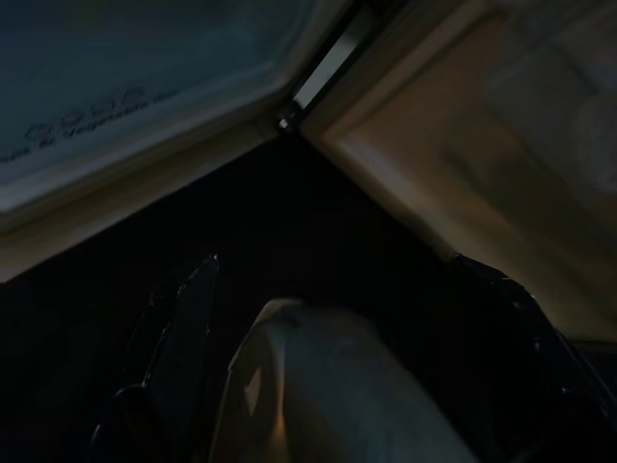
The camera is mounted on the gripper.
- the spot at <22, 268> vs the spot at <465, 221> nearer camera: the spot at <22, 268>
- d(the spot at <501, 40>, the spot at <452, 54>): 41mm
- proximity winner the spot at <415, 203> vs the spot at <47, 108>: the spot at <47, 108>
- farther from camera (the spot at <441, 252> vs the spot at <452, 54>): the spot at <441, 252>
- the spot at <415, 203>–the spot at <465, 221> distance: 68mm
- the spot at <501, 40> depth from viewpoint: 305mm
